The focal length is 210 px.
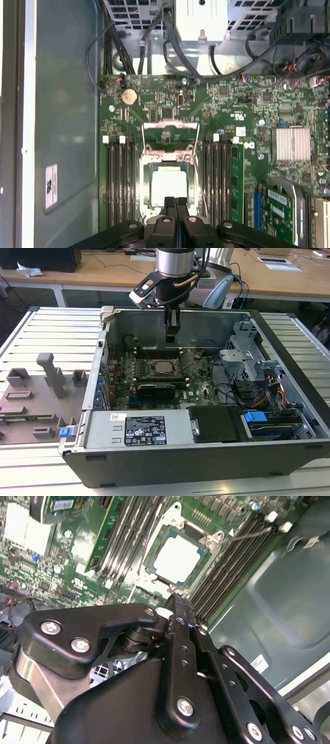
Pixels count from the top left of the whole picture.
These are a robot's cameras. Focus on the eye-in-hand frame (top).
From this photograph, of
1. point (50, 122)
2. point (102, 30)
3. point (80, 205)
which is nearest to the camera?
point (50, 122)

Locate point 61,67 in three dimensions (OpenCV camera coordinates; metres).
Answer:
(-0.083, -0.048, 0.165)

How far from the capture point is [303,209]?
0.20m

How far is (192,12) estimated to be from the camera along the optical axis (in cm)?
18.8

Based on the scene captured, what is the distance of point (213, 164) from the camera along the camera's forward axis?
26.3 centimetres

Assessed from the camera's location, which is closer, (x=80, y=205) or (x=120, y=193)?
(x=80, y=205)

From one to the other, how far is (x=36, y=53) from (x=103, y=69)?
0.16m

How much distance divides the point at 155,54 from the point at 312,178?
268mm

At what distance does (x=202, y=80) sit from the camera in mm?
252

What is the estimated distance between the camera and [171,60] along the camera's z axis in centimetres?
28.3

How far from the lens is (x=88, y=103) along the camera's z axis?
0.23 metres

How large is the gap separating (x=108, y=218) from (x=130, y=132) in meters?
0.11

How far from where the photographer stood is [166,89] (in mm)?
268

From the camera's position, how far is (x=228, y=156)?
260mm

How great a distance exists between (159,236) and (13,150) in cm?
9.5

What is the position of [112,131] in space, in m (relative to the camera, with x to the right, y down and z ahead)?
(-0.067, 0.006, 0.266)

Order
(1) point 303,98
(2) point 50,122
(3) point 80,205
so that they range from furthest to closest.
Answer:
(1) point 303,98 > (3) point 80,205 > (2) point 50,122

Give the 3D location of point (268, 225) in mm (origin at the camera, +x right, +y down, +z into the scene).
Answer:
(122, 115, 236)

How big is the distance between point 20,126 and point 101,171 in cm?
15.8

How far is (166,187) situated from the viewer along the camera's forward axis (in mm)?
257

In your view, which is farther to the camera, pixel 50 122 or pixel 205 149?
pixel 205 149

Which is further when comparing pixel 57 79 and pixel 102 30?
pixel 102 30

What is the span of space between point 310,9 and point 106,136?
9.84 inches
